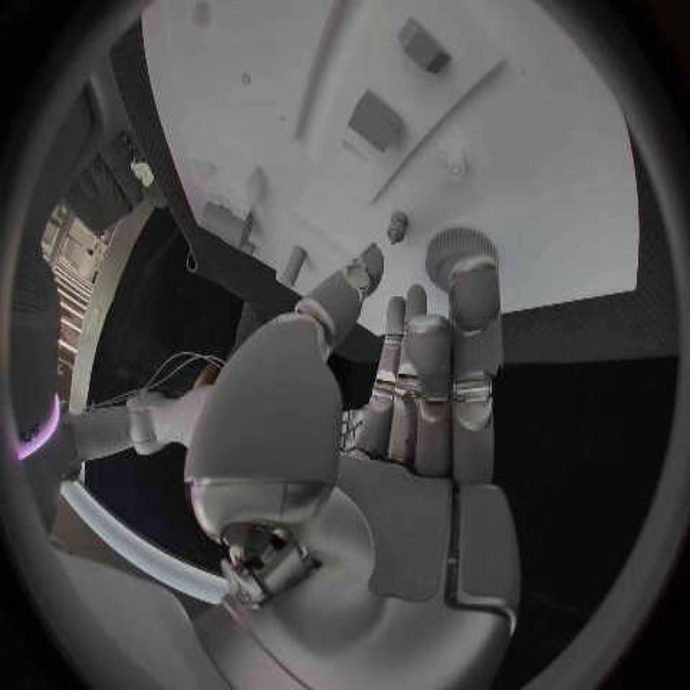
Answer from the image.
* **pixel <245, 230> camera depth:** 19.3 centimetres
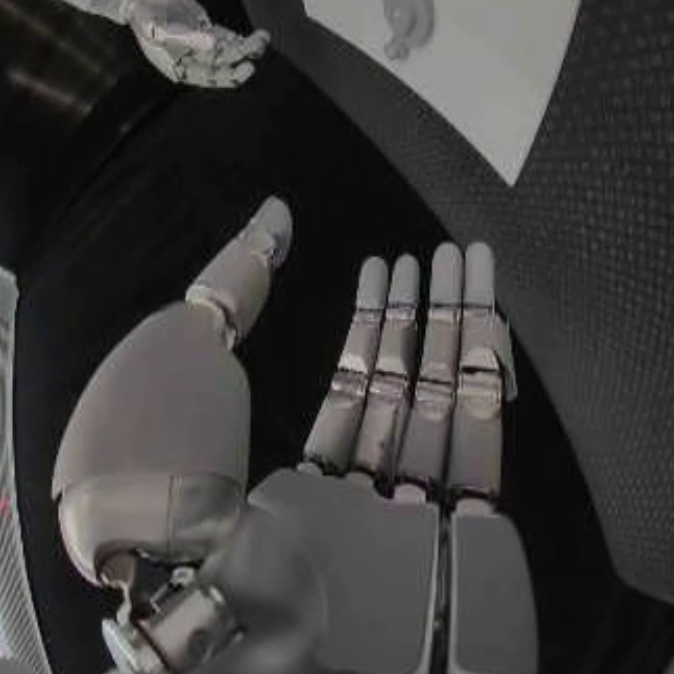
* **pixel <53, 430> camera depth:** 59.6 centimetres
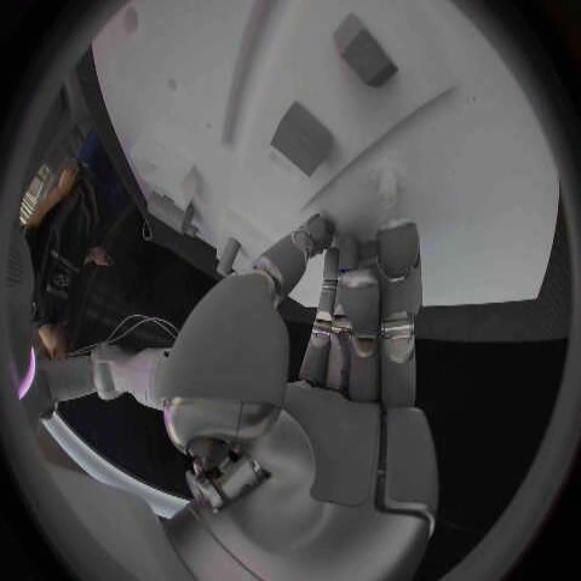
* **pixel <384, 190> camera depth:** 6.6 centimetres
